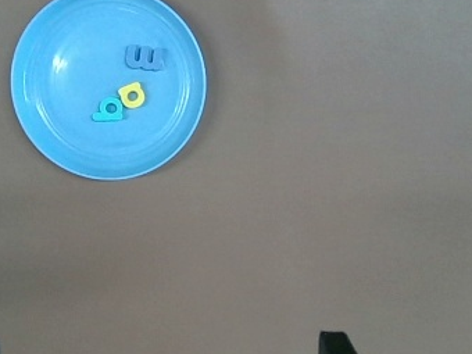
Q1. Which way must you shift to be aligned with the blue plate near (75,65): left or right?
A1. left

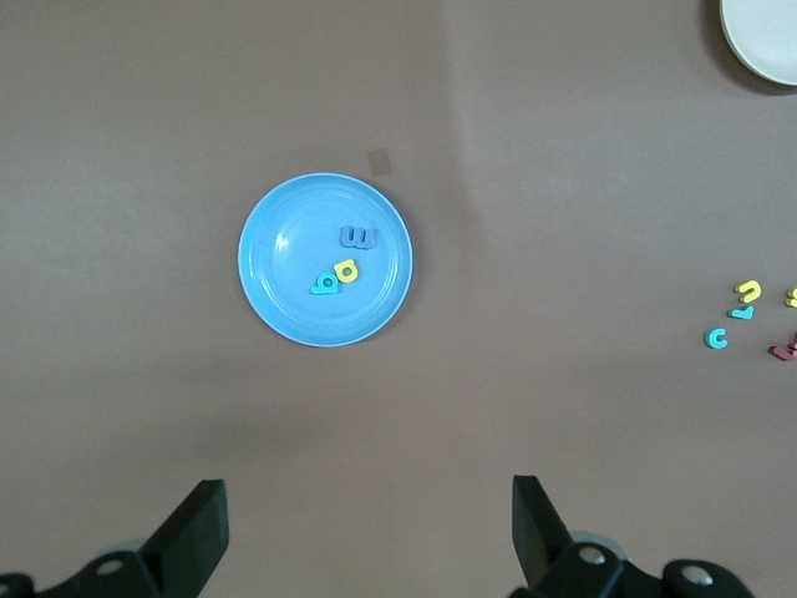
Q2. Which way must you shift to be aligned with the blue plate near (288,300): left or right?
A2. left

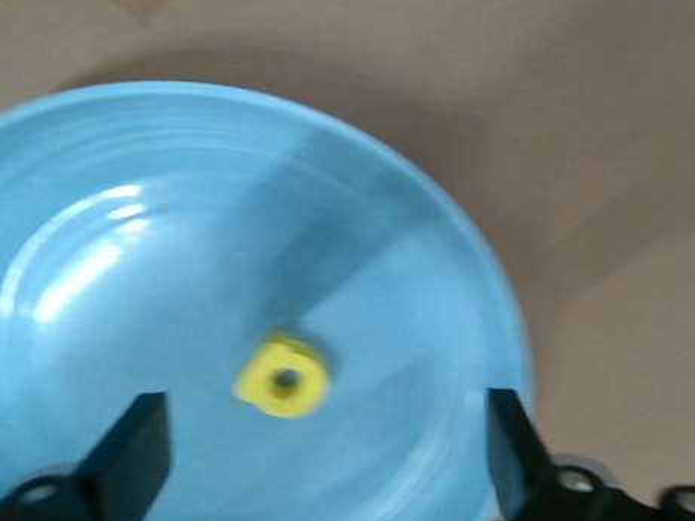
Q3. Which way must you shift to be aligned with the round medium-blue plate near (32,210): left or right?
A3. left

